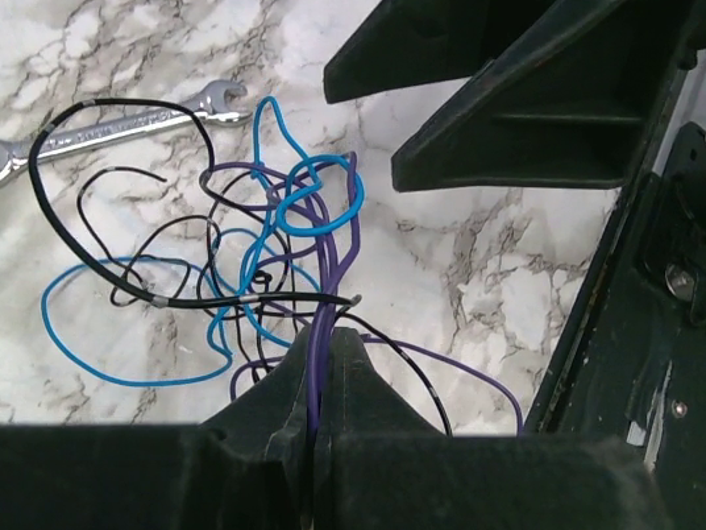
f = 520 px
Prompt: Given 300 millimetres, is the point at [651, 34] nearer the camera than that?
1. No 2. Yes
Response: 2. Yes

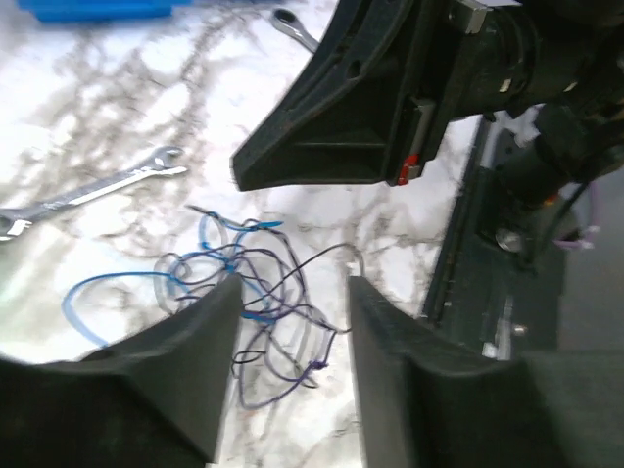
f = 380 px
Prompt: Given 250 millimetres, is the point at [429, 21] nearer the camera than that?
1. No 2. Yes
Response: 2. Yes

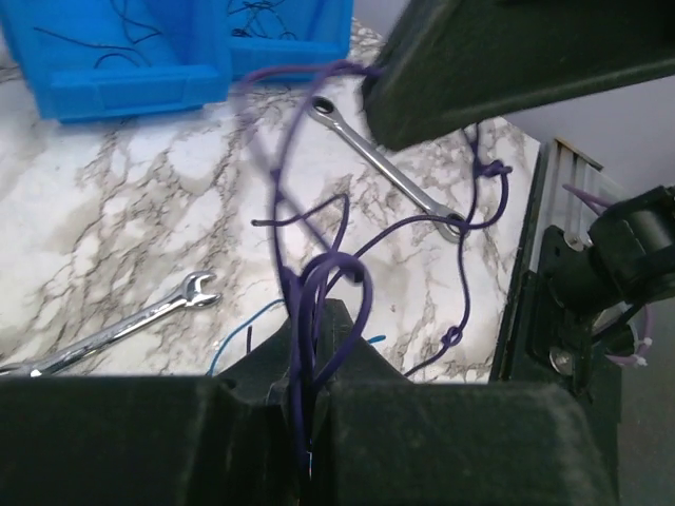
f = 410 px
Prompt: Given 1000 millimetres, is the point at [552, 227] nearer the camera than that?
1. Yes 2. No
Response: 1. Yes

